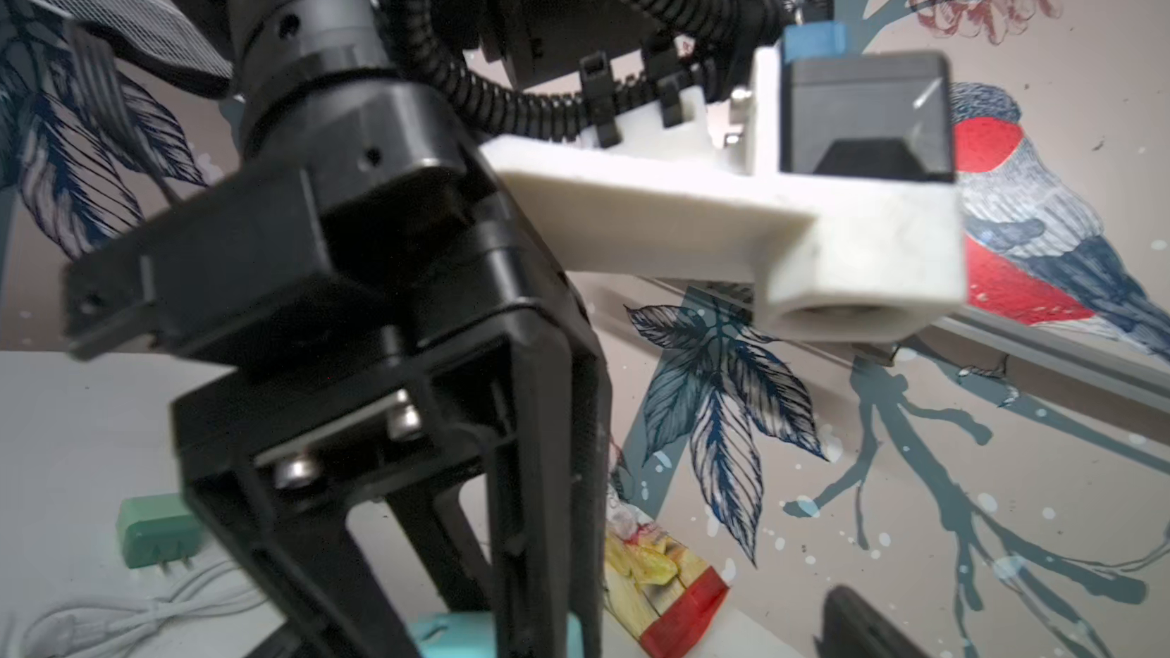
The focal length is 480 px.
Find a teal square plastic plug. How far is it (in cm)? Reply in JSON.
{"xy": [157, 524], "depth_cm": 33.9}
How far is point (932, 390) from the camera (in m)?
0.565
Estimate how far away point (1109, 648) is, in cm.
48.4
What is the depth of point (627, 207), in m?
0.090
